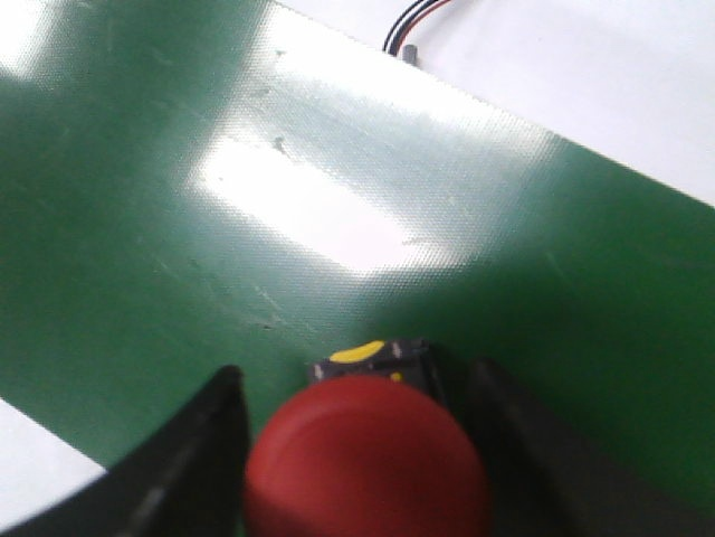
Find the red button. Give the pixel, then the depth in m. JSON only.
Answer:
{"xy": [368, 457], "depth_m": 0.084}

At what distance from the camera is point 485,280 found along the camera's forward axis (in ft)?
0.502

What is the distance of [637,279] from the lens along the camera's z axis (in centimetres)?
14.8

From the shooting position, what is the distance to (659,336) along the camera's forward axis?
0.146m

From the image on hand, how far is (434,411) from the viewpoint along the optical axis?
9.2 centimetres

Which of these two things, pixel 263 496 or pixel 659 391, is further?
pixel 659 391

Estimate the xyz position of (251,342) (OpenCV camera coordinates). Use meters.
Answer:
(-0.030, 0.025, 0.161)

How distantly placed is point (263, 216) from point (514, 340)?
7.9 cm

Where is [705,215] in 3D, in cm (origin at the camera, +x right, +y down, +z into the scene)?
(9.3, -1.1, 14.6)

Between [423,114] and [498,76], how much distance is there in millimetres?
90

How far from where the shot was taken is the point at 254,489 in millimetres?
86

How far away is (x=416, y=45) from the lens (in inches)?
9.31

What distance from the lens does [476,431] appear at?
11.6 cm

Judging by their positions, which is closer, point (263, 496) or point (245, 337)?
point (263, 496)

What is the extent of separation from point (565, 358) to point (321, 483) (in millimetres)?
91

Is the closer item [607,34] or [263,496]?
[263,496]

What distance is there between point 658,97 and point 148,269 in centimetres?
20.3

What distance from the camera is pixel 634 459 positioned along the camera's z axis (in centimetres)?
14.5
